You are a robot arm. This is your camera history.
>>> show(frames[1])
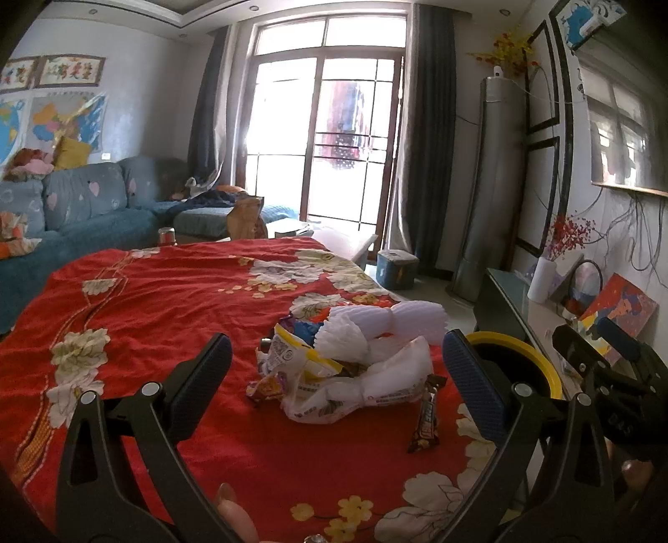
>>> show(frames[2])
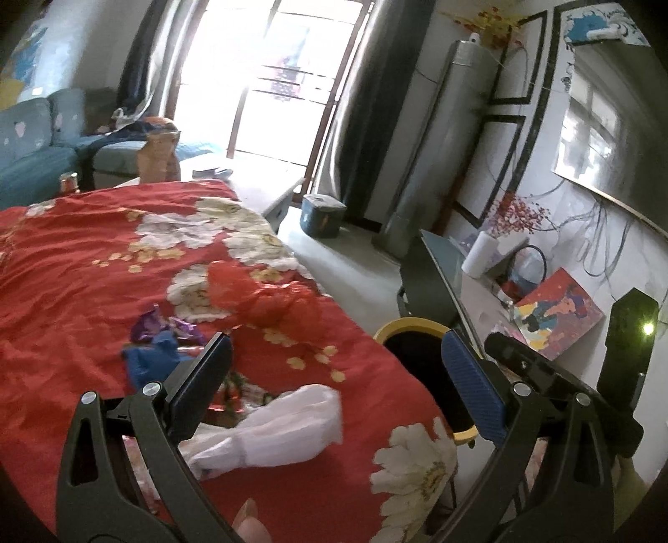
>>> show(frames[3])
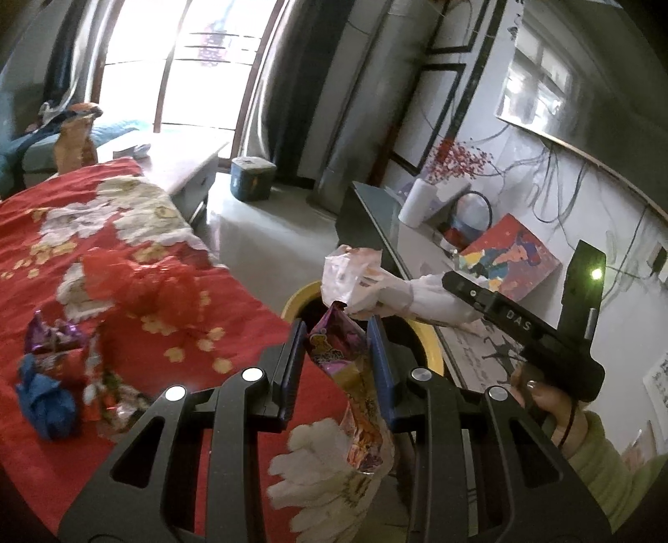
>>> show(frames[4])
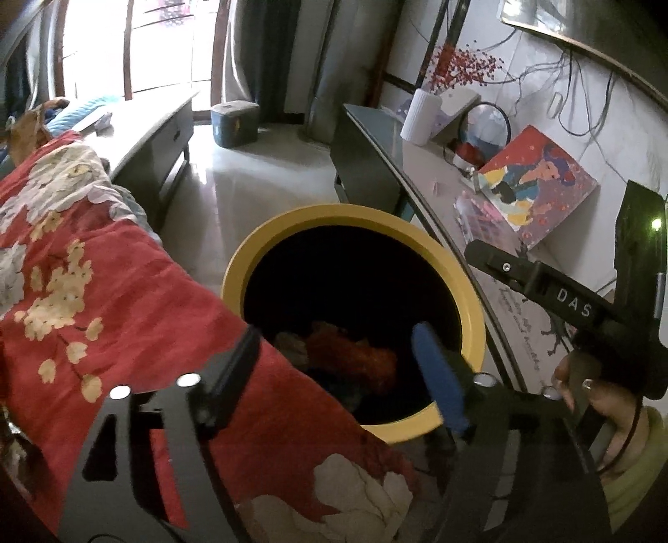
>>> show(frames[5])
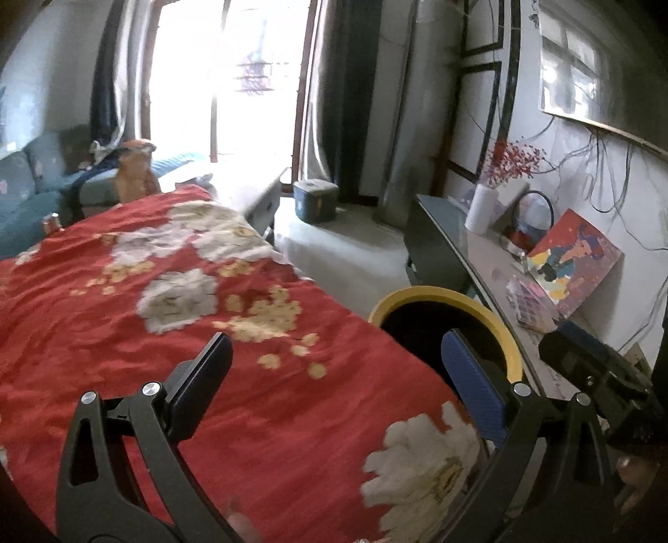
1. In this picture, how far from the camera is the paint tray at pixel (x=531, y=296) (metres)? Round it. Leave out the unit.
0.56
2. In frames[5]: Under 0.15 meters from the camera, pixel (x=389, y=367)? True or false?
false
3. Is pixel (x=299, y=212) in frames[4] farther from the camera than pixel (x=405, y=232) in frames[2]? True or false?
false
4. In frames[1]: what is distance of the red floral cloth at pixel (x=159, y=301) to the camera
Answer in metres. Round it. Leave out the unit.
0.38
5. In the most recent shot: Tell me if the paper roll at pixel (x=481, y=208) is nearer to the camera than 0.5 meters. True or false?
false
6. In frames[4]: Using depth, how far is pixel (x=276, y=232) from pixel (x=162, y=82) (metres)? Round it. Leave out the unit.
2.24
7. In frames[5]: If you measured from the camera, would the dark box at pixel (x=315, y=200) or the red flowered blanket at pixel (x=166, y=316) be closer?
red flowered blanket
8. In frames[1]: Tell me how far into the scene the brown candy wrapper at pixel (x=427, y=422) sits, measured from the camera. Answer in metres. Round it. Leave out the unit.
0.20
